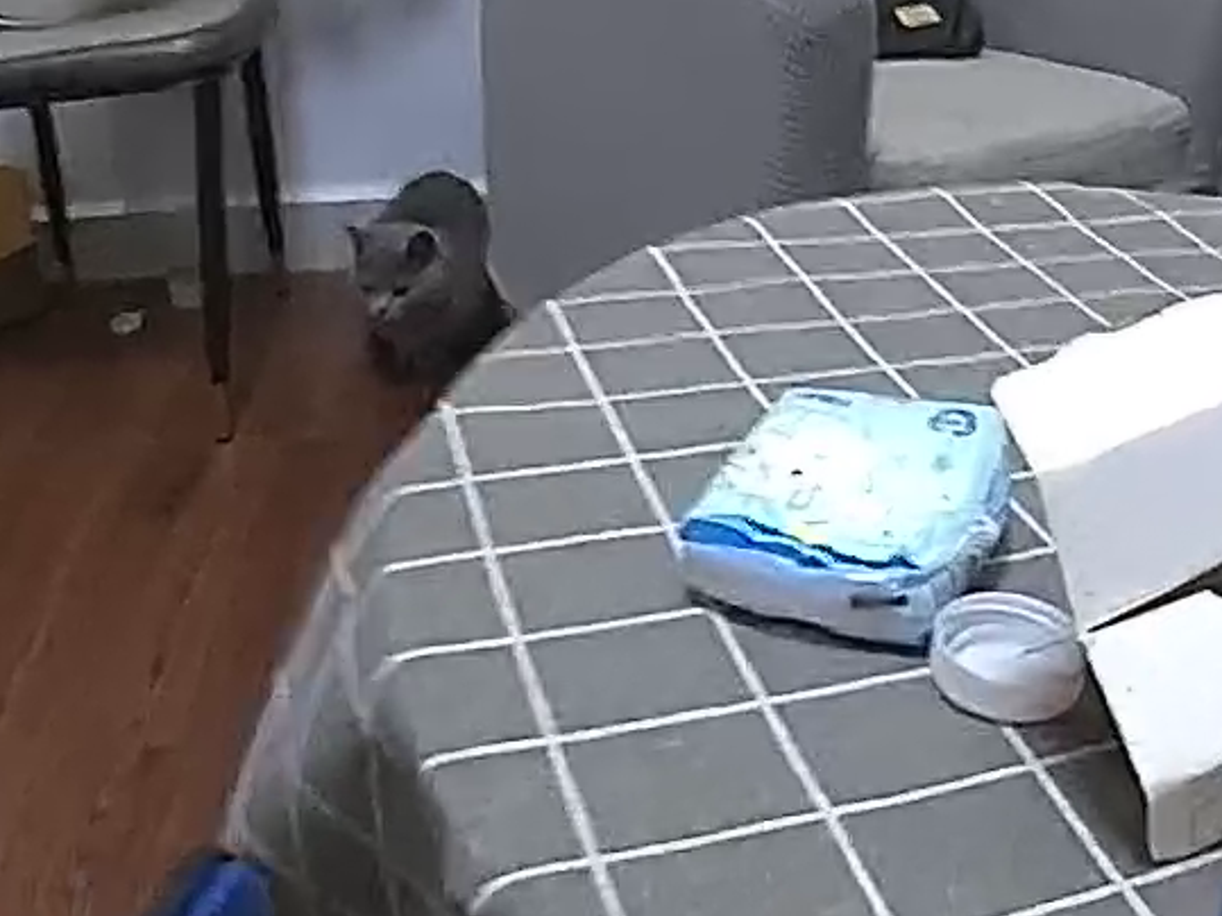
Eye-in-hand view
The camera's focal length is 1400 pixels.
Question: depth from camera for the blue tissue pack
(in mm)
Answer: Roughly 296 millimetres.

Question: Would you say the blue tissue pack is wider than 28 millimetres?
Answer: Yes.

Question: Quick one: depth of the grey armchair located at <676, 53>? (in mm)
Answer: Roughly 1043 millimetres.

